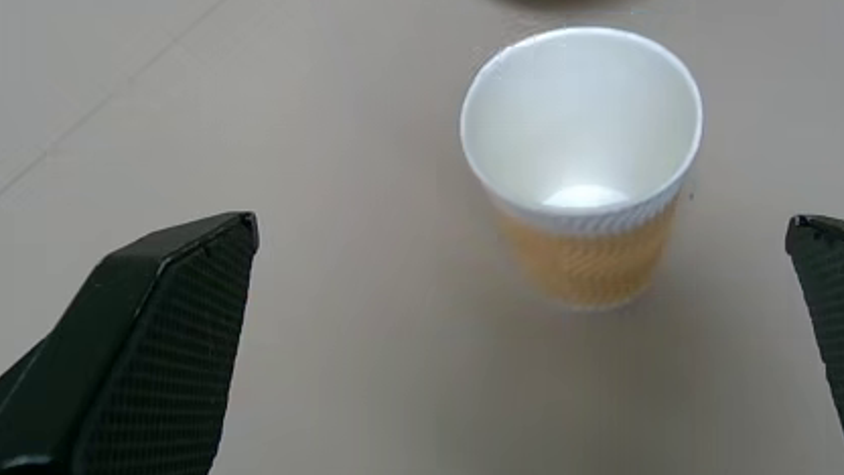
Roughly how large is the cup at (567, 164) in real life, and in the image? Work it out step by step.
Real size ~ 9.1 cm
Opposite edges: (528, 277), (614, 29)
Apparent size = sqrt((614 - 528)**2 + (277 - 29)**2) = 262 px
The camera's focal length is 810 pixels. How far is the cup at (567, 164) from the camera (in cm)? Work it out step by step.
Depth = focal length * real size / apparent size = 810 * 9.1 / 262 = 28.1 cm
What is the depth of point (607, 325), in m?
0.290
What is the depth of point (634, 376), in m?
0.277
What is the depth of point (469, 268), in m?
0.313
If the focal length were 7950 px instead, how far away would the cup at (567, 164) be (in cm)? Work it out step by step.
Depth = focal length * real size / apparent size = 7950 * 9.1 / 262 = 276.1 cm
